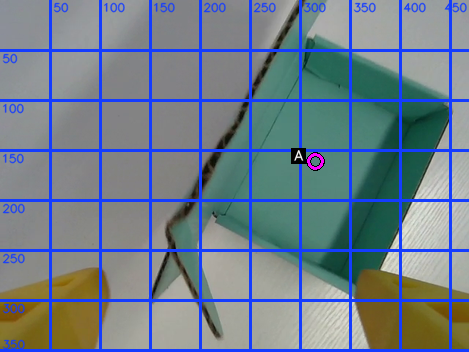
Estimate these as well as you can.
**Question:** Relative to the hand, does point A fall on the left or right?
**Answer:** Should be right.

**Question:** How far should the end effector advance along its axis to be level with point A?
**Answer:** Point A is 15.1 centimetres ahead.

